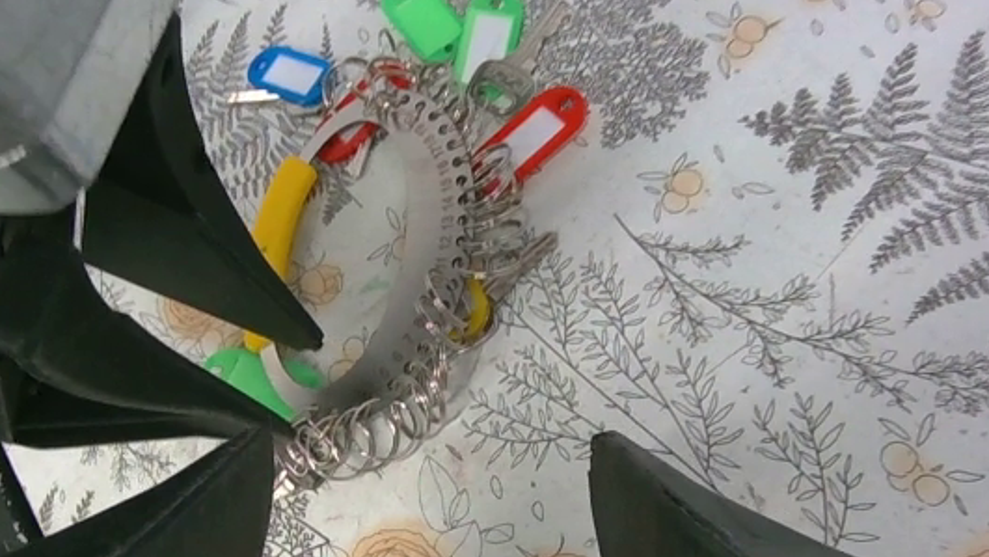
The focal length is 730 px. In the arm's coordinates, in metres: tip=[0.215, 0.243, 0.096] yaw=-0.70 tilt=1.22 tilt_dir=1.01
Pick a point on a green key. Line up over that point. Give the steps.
Green key: at (416, 10)
Going straight down, the gripper lands at: (536, 503)
Offset right in the image: about -0.037 m
Offset up in the image: about 0.196 m
Image right, in the arm's axes = (cos(yaw), sin(yaw)) = (cos(-0.70), sin(-0.70)) = (0.765, -0.644)
Image up, in the arm's axes = (-sin(yaw), cos(yaw)) = (0.644, 0.765)
Move = offset right * image right + offset up * image up = -0.037 * (0.765, -0.644) + 0.196 * (0.644, 0.765) = (0.098, 0.174) m
Target = tip + move = (0.215, 0.243) + (0.098, 0.174) = (0.313, 0.417) m
Distance to move = sqrt(0.098^2 + 0.174^2) = 0.200 m
Lined up before moving (within 0.02 m)? 0.200 >= 0.02, so no
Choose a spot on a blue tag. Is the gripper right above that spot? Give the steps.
Blue tag: at (287, 71)
Going straight down, the gripper lands at: (536, 503)
Offset right in the image: about -0.098 m
Offset up in the image: about 0.187 m
Image right, in the arm's axes = (cos(yaw), sin(yaw)) = (cos(-0.70), sin(-0.70)) = (0.765, -0.644)
Image up, in the arm's axes = (-sin(yaw), cos(yaw)) = (0.644, 0.765)
Move = offset right * image right + offset up * image up = -0.098 * (0.765, -0.644) + 0.187 * (0.644, 0.765) = (0.045, 0.206) m
Target = tip + move = (0.215, 0.243) + (0.045, 0.206) = (0.260, 0.449) m
Distance to move = sqrt(0.045^2 + 0.206^2) = 0.211 m
Lined up (within 0.02 m)? 0.211 >= 0.02, so no
